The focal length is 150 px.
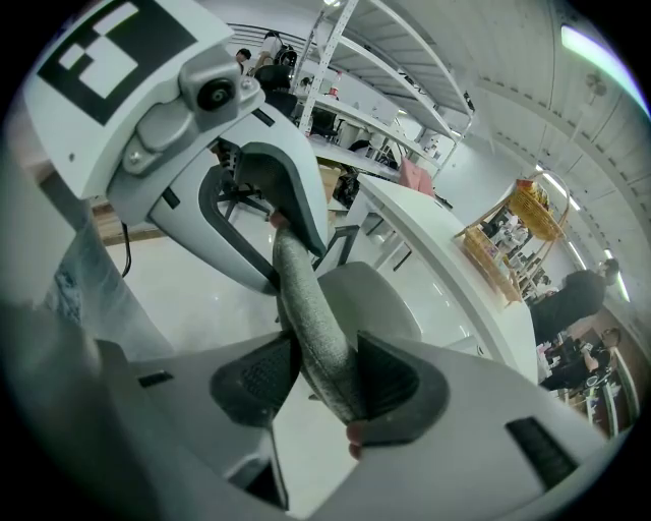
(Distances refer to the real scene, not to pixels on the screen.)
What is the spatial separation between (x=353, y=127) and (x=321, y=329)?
17.040 ft

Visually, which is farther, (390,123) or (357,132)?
(357,132)

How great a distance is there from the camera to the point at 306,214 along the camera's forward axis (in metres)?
0.10

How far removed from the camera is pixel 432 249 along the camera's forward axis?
30.5 centimetres

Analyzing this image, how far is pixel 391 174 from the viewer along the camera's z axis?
1525 millimetres

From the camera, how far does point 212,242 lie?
0.07 meters

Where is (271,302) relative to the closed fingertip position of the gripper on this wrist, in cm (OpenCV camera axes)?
(-32.6, 22.4, 75.3)

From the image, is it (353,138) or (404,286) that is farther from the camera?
(353,138)

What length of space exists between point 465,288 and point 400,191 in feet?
1.25

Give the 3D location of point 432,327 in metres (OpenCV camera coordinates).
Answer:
(0.943, 0.635, 1.138)

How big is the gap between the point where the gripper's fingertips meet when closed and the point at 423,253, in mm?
351

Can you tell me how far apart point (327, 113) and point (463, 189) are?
479.7 centimetres

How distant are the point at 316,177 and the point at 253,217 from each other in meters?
1.39

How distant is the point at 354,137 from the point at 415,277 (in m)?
4.41

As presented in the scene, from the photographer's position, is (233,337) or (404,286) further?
(404,286)

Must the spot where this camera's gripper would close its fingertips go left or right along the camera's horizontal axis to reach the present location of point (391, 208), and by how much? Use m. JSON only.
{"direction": "right", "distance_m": 0.180}

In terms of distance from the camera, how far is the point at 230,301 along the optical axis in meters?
0.77

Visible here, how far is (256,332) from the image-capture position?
0.73 m

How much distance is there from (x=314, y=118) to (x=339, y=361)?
372.6 centimetres

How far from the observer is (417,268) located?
1.63 metres

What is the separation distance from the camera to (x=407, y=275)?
1480 millimetres

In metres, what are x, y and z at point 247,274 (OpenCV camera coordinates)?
(-0.051, 0.012, 0.091)

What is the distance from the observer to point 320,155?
1.06 meters

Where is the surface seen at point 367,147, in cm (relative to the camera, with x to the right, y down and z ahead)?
(107.3, -288.7, 348.7)

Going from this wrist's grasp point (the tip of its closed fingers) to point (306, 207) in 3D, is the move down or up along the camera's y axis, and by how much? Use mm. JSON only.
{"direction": "up", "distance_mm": 86}

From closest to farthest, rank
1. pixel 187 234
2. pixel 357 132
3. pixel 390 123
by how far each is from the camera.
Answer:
pixel 187 234
pixel 390 123
pixel 357 132

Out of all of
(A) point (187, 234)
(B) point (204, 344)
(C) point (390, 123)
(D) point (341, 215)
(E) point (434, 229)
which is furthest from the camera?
(D) point (341, 215)
